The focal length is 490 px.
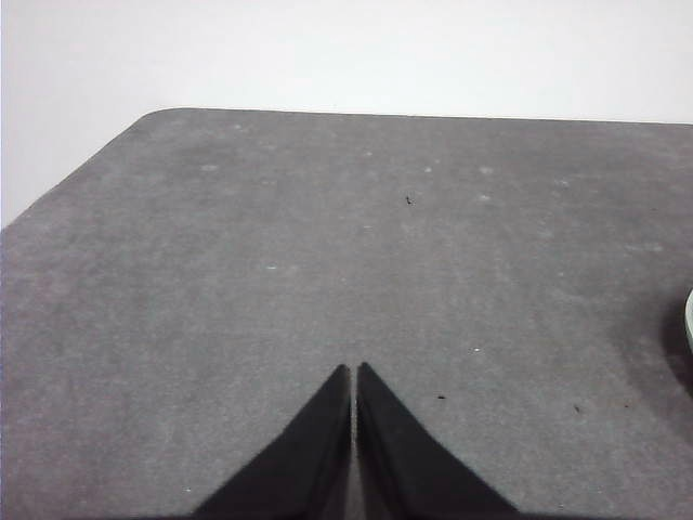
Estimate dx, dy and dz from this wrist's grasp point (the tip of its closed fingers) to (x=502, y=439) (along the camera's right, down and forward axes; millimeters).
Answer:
(74, 61, 127)

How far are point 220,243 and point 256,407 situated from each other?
6.82 inches

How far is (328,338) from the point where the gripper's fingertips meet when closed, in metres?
0.188

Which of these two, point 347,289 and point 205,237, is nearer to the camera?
point 347,289

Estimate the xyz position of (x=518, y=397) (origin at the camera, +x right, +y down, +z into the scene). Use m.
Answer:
(0.091, 0.076, 0.275)

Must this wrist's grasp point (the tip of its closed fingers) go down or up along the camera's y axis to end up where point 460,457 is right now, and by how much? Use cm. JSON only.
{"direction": "down", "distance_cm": 6.7}

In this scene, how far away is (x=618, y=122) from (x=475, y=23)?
0.252 m

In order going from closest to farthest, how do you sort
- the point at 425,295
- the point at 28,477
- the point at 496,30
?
1. the point at 28,477
2. the point at 425,295
3. the point at 496,30

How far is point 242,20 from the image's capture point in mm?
630

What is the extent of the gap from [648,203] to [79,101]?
2.337 ft

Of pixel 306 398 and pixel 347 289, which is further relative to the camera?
pixel 347 289

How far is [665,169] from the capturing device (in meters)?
0.559

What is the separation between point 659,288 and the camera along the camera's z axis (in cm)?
36.4

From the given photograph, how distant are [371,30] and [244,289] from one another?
44.0 centimetres

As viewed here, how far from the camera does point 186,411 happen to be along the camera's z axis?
260 millimetres

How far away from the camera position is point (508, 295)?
0.352m

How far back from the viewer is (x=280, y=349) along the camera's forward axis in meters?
0.300

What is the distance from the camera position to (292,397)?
0.269 m

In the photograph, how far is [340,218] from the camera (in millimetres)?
440

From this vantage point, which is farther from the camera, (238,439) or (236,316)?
(236,316)

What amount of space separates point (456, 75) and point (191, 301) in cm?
49.7

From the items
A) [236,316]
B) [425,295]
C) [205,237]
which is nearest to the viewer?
[236,316]

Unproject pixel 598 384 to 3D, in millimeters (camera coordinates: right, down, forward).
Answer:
(140, 71, 284)

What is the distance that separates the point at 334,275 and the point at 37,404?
196 mm

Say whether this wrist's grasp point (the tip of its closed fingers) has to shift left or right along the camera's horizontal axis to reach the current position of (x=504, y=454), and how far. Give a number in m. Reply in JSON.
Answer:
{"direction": "right", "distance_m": 0.073}

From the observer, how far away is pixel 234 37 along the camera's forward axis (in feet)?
2.102

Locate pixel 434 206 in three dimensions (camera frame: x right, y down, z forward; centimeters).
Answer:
(7.6, -5.2, 46.6)
